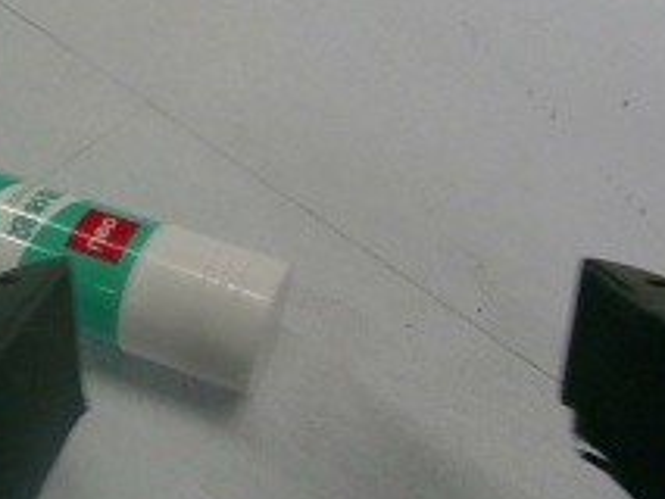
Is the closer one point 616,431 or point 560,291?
point 616,431

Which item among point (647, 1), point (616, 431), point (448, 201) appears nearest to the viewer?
point (616, 431)

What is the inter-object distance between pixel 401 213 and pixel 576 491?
0.07m

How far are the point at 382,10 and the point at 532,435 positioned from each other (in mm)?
131

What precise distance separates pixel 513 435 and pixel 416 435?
2.0 centimetres

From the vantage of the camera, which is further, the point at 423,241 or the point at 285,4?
the point at 285,4

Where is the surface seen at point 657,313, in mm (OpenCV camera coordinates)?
(37, 7, 81)

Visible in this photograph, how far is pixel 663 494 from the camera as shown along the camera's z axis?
0.08m

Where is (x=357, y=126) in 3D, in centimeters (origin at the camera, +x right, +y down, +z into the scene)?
(0.6, -3.2, 17.9)

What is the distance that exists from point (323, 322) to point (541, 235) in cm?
6.0

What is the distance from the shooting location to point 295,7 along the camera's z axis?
0.665 ft

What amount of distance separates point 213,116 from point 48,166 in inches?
1.71

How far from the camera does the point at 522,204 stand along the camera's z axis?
17.4cm

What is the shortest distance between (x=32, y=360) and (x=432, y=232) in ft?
0.35

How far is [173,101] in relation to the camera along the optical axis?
0.17 metres

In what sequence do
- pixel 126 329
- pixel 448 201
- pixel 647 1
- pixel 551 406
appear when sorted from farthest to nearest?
pixel 647 1 > pixel 448 201 > pixel 551 406 > pixel 126 329

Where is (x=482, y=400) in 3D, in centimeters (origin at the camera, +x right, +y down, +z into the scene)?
(3.0, 3.1, 14.2)

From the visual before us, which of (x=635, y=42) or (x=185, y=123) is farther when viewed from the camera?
(x=635, y=42)

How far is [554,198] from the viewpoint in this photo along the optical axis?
6.93 inches

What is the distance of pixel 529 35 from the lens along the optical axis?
0.21 metres

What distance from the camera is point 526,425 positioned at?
141mm

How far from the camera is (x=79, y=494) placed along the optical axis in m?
0.12

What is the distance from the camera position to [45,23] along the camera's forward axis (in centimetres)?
18.4
